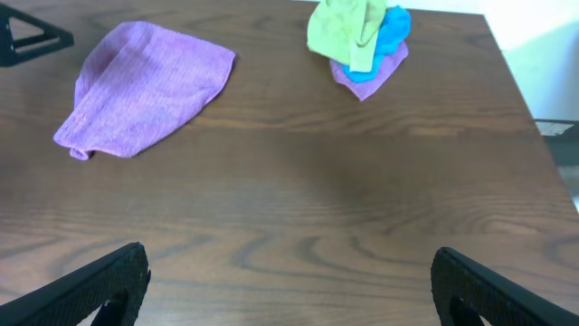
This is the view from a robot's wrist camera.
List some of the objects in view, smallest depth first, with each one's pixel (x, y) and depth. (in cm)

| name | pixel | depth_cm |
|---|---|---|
| purple cloth | [144, 81] | 51.6 |
| green cloth | [346, 32] | 52.4 |
| purple cloth | [363, 91] | 55.1 |
| blue cloth | [395, 26] | 56.1 |

